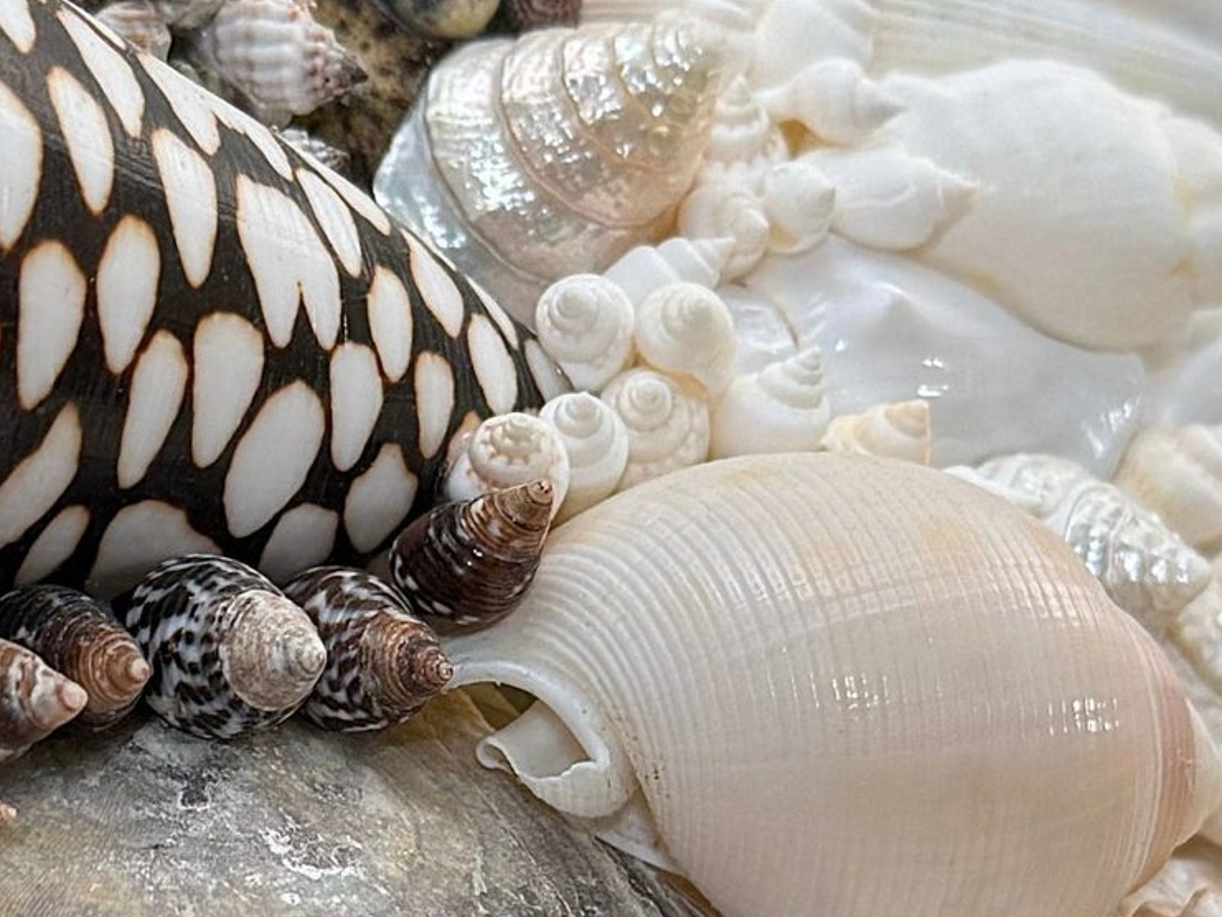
Please estimate how far point (43,370) lies from the cream conch shell at (853,716).
[A] 30 millimeters [B] 66 millimeters
=> B
How much distance lies between point (404,409) and point (799,266), point to point?
[A] 51 millimeters [B] 84 millimeters
=> A
The cream conch shell at (853,716) — depth?
[A] 565 millimeters [B] 119 millimeters [C] 55 millimeters [D] 260 millimeters
=> D
What's the camera's distance to point (404,409)?
[A] 567 millimeters [B] 1221 millimeters [C] 264 millimeters
=> C
What's the distance to point (799,266) from the camera position?
[A] 299 millimeters [B] 657 millimeters
=> A
How far away does point (43,370) sit from the point where this was shot?
[A] 133 millimeters [B] 236 millimeters [C] 42 millimeters [D] 75 millimeters
=> B
